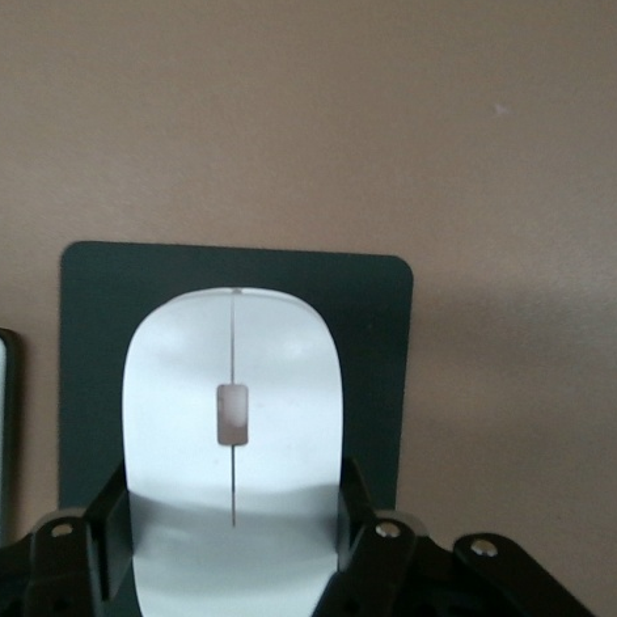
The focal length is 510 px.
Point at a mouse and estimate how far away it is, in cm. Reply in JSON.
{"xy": [232, 373], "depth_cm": 12.3}
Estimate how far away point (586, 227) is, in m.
0.228
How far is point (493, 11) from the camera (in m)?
0.221
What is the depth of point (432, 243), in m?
0.231
